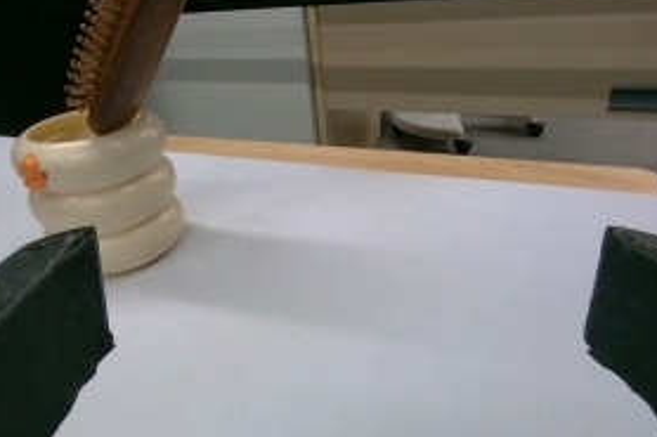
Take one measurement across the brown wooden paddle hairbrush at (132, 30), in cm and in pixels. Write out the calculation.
Physical span ≈ 4.7 cm
Edge pixels: (89, 12), (167, 45)
Span in the image = √((167 − 89)² + (45 − 12)²) = 85 px
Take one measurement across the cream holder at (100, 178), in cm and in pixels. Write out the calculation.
Physical span ≈ 9.5 cm
Edge pixels: (30, 206), (173, 174)
Span in the image = √((173 − 30)² + (206 − 174)²) = 147 px
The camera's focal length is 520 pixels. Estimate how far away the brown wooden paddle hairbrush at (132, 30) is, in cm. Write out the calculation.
Distance = focal length × physical span ÷ span in the image = 520 × 4.7 ÷ 85 = 28.8 cm
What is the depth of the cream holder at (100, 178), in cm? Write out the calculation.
Distance = focal length × physical span ÷ span in the image = 520 × 9.5 ÷ 147 = 33.6 cm
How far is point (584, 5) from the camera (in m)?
1.191
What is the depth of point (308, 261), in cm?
34.9
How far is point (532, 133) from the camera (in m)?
2.067
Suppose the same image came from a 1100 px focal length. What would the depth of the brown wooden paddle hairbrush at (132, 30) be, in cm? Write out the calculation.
Distance = focal length × physical span ÷ span in the image = 1100 × 4.7 ÷ 85 = 60.8 cm
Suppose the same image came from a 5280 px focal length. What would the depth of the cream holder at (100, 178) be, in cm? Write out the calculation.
Distance = focal length × physical span ÷ span in the image = 5280 × 9.5 ÷ 147 = 341.2 cm
